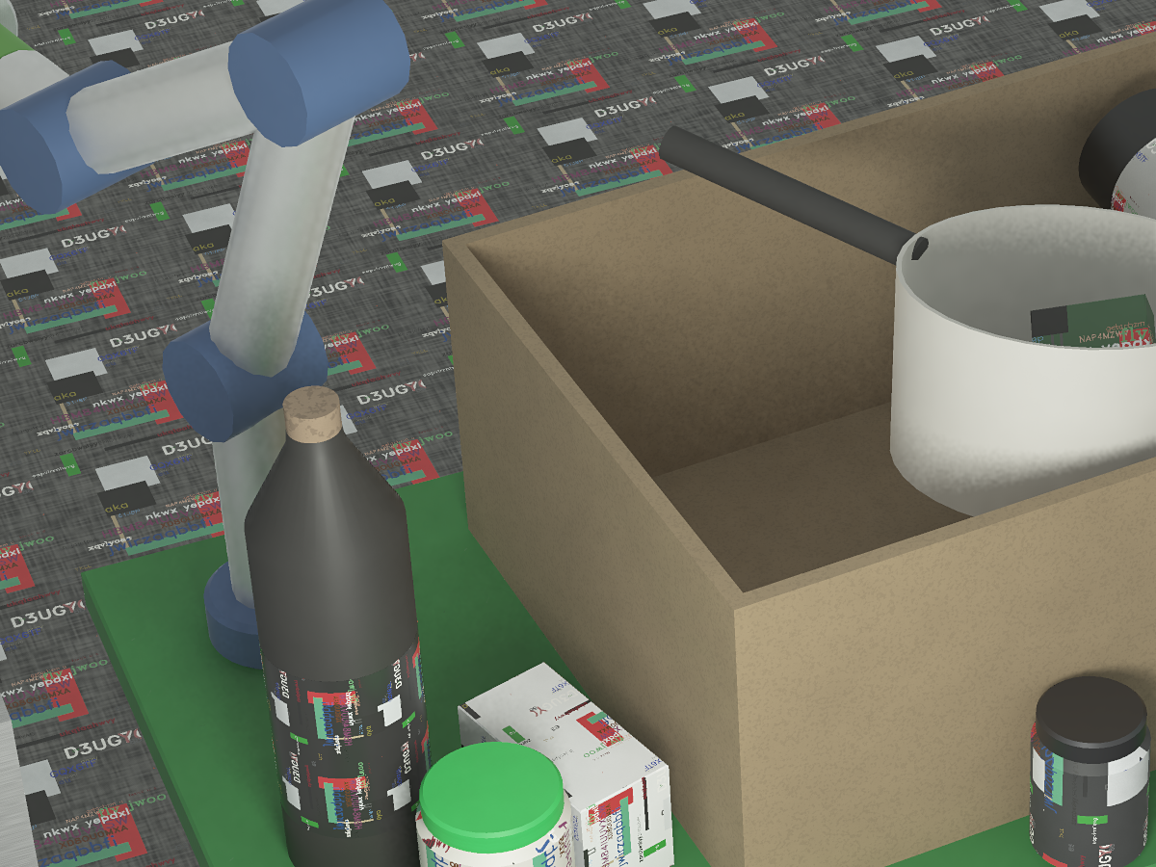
How far away from the viewer does the box at pixel column 588, row 764 sit? (Unit: m)
Answer: 2.19
Tell me the distance between the camera and the jar at pixel column 494, row 810. (Unit: m)
Answer: 2.12
Looking at this photo, what's the depth of the pot at pixel column 972, row 382? (Unit: m)
Answer: 2.18
Quick check: how far is the jar at pixel column 494, row 810 from the spot at pixel column 900, row 219? (Unit: m)
Answer: 0.57
Q: distance between the spot at pixel column 804, row 354 and the pot at pixel column 972, row 382? (Unit: m)
Answer: 0.35
